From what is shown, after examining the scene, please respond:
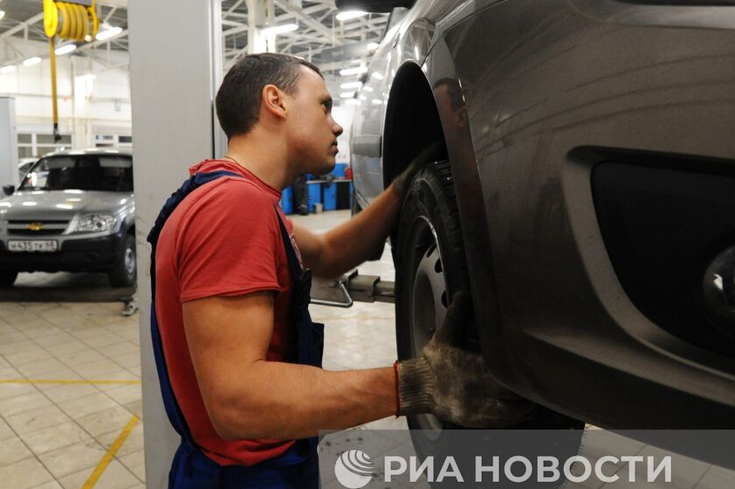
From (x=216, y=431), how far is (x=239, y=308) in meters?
0.30

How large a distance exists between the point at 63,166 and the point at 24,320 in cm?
162

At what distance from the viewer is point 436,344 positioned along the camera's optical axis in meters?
1.05

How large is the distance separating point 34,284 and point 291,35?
38.9ft

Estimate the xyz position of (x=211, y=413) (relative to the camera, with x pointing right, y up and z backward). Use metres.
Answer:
(-0.26, -0.28, -0.96)

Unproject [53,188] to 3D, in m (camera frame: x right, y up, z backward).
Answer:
(-2.86, 0.51, -5.06)

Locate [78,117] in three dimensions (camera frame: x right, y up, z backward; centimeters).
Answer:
(-917, 403, -1760)

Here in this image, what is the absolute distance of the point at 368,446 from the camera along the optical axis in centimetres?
245

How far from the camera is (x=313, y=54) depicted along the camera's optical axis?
49.2ft

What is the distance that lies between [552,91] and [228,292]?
0.56m

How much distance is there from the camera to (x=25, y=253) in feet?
14.8

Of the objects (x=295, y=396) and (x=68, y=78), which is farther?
(x=68, y=78)

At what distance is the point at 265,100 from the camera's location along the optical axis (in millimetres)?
1182

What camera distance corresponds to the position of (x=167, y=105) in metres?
1.41

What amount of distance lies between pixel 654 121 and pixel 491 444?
3.67 feet

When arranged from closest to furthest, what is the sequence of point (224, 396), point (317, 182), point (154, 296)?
point (224, 396) < point (154, 296) < point (317, 182)

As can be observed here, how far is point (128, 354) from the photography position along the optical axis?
3604 mm

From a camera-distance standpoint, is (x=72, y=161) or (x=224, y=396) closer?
(x=224, y=396)

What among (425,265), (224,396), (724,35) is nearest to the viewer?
(724,35)

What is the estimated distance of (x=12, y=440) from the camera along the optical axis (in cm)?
247

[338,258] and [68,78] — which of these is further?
[68,78]

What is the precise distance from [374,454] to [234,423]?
62.0 inches

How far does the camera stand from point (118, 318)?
4394 mm
